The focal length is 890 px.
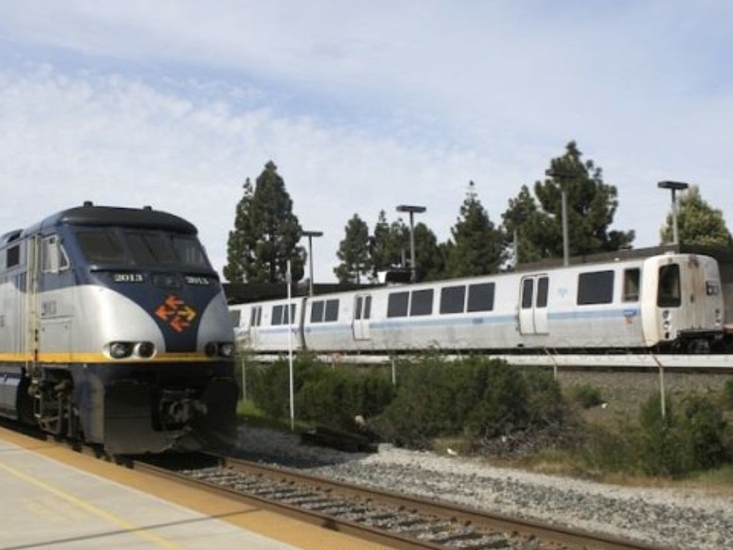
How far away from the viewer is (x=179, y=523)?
25.9 ft

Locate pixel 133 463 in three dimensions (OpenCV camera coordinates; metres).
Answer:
(-3.27, 2.65, 12.36)

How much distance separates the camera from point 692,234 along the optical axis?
5999 cm

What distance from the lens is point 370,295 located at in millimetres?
31976

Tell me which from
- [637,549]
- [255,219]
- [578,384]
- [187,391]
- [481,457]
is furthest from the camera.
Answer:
[255,219]

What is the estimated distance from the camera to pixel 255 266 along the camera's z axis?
6201cm

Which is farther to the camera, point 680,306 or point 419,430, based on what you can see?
point 680,306

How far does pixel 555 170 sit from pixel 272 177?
2557 cm

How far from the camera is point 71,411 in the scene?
42.1 feet

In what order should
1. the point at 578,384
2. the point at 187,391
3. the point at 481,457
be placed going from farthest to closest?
the point at 578,384, the point at 481,457, the point at 187,391

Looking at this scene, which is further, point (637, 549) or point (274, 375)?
point (274, 375)

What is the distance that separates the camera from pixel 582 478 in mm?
12938

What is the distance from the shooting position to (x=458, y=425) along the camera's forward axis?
52.7ft

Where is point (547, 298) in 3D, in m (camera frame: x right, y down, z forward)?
(4.99, 0.66, 25.08)

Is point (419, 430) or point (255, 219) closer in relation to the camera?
point (419, 430)

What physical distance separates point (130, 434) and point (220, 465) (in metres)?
1.83

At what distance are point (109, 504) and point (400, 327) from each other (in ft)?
71.7

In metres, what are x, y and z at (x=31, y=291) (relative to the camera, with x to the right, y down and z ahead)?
(-5.18, 0.25, 13.51)

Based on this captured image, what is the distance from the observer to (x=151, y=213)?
13.1m

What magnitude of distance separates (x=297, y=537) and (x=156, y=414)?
436 centimetres

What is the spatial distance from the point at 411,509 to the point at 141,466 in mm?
4392

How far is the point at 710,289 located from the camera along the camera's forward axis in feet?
78.7

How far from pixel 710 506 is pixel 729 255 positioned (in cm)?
2867
